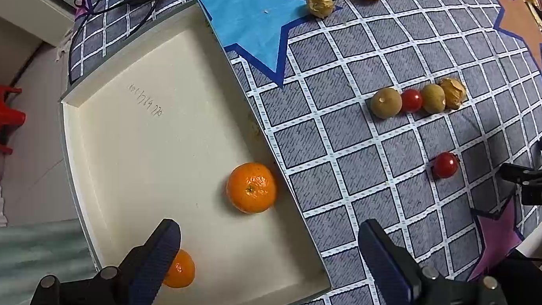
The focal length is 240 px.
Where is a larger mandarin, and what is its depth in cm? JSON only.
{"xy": [251, 188], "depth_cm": 17.3}
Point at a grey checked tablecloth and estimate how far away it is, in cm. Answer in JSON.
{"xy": [372, 140], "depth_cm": 19.6}
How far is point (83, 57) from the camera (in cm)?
24.8
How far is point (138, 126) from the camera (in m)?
0.223
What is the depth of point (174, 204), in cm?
21.0
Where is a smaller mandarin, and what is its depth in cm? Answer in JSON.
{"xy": [179, 269], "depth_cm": 17.8}
